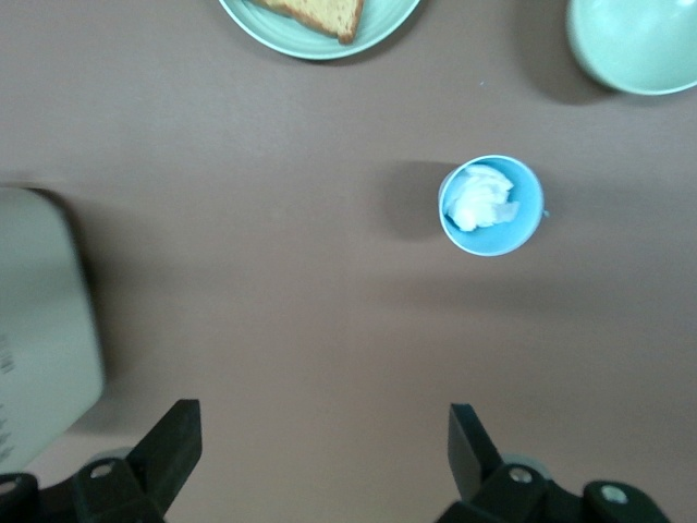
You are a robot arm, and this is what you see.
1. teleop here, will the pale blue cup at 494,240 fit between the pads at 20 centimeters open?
Yes
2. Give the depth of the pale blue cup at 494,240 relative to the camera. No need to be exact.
35 centimeters.
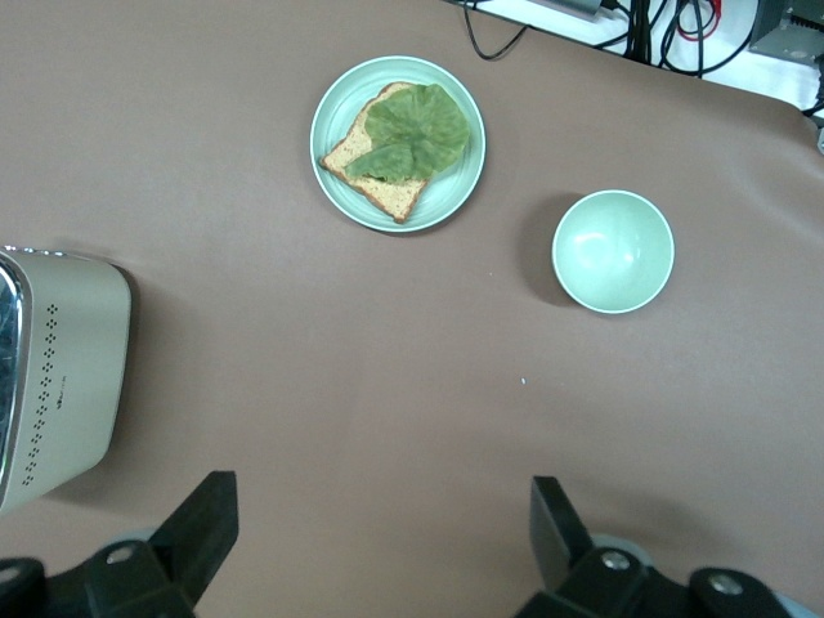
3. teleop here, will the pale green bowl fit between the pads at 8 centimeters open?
No
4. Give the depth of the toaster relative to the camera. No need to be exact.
47 centimeters.
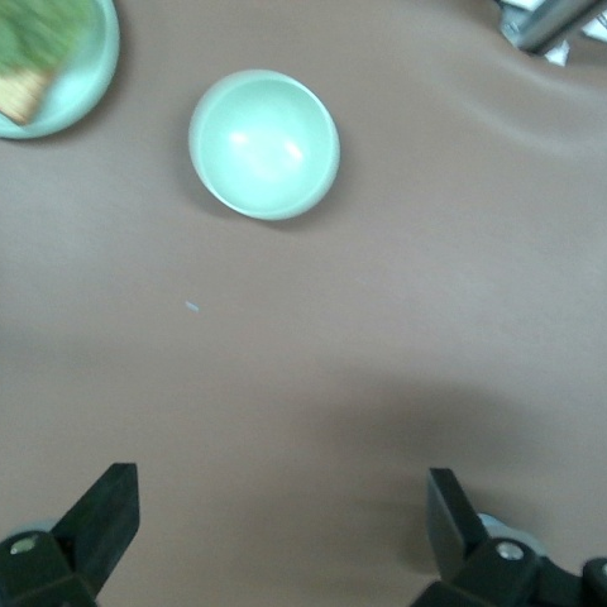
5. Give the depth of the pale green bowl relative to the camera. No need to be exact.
50 centimeters.
